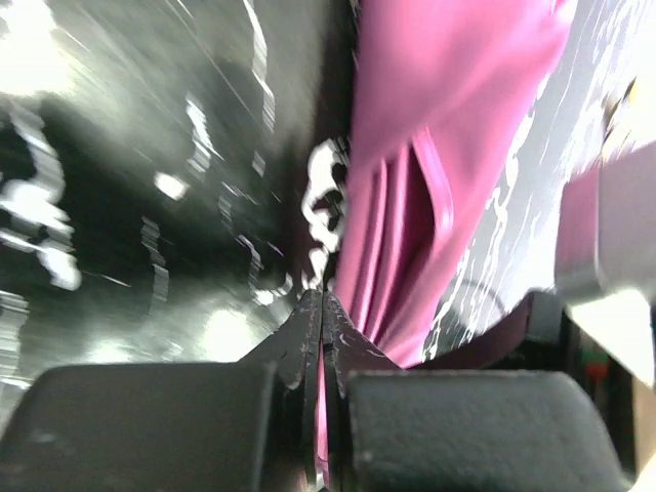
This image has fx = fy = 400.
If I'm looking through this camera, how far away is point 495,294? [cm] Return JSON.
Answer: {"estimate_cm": 35.2}
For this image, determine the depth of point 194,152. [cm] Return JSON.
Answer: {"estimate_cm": 10.8}
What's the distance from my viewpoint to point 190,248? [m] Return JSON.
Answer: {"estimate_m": 0.119}
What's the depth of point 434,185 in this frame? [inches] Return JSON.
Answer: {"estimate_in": 6.5}
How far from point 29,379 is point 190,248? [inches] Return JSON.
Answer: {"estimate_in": 2.0}
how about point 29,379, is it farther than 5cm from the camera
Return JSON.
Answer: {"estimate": true}
